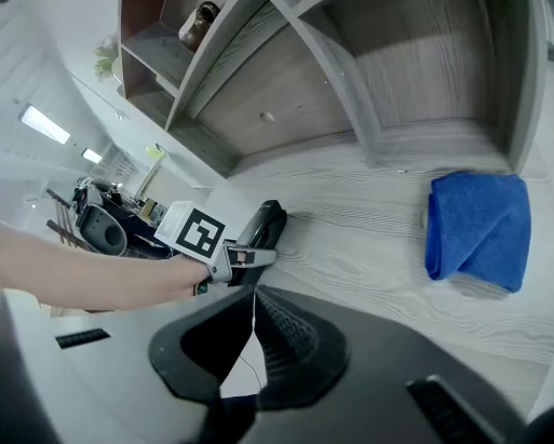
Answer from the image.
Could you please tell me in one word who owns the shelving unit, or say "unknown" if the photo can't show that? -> Unknown
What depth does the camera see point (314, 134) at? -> Approximately 42.7 cm.
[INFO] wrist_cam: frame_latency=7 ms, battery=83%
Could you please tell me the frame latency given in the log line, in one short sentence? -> The frame latency is 7 ms.
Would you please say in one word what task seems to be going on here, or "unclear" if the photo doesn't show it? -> Unclear
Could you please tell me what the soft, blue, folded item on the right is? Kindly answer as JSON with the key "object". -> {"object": "cloth"}
